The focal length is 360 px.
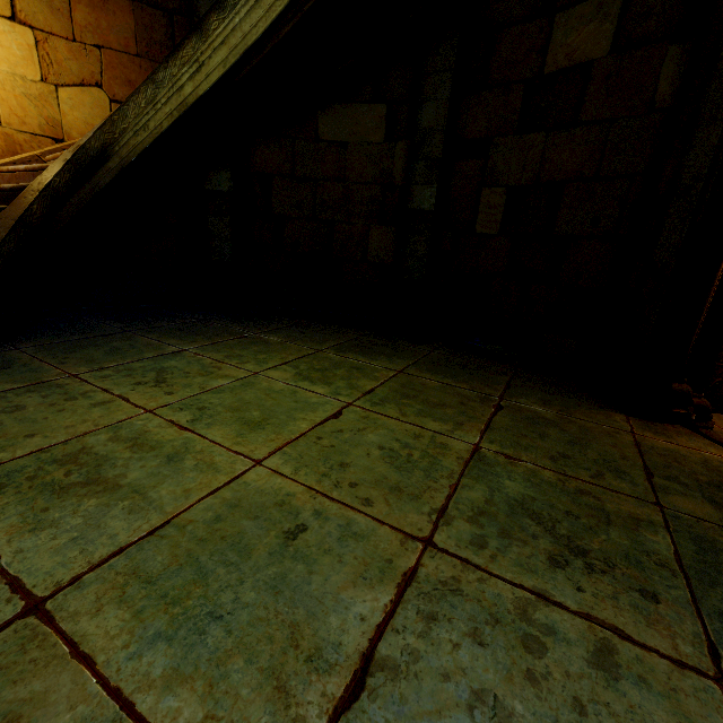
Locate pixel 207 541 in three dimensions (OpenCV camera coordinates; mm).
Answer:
(-712, 832, 1670)

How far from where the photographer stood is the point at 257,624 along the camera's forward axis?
4.40 feet

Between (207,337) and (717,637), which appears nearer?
(717,637)

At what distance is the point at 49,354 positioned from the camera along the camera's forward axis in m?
3.69

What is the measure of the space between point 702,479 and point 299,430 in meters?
2.89

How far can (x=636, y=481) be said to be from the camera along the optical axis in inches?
96.8

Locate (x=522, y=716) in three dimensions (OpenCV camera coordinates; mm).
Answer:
(509, 1124, 1144)

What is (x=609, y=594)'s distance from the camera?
1597 millimetres

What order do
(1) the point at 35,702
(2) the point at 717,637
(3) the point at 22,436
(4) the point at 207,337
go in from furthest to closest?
(4) the point at 207,337, (3) the point at 22,436, (2) the point at 717,637, (1) the point at 35,702

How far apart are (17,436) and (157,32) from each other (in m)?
5.92

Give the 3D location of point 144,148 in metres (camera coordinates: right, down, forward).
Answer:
(-2.14, -2.10, 3.56)

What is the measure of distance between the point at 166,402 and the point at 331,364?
1788 millimetres

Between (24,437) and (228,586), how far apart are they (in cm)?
186

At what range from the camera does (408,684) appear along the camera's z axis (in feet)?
3.94

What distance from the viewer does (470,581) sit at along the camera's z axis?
1.60 m

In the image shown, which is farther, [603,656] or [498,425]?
[498,425]

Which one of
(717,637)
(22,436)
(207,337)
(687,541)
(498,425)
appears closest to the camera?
(717,637)

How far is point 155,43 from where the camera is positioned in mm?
5156

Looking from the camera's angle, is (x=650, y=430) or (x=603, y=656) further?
(x=650, y=430)

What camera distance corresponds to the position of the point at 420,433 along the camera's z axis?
283cm

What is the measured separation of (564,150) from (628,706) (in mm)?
5237

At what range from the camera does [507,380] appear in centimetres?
422

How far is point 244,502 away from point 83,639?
797mm
